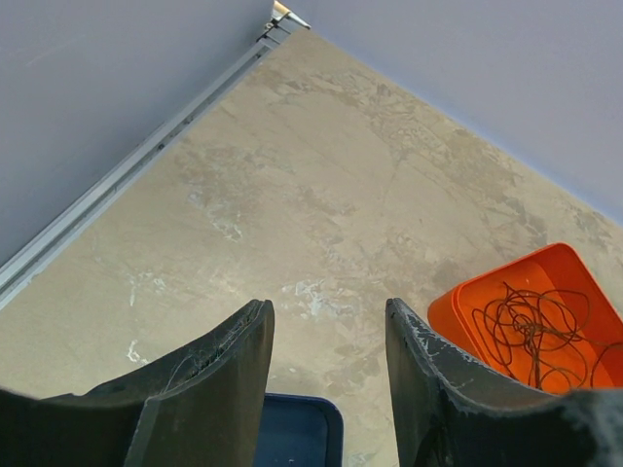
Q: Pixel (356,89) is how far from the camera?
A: About 572 millimeters
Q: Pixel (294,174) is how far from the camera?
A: About 489 millimeters
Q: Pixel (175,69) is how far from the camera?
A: About 494 millimeters
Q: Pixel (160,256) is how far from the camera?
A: About 414 millimeters
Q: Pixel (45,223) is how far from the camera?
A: About 436 millimeters
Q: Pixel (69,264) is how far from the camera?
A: About 395 millimeters
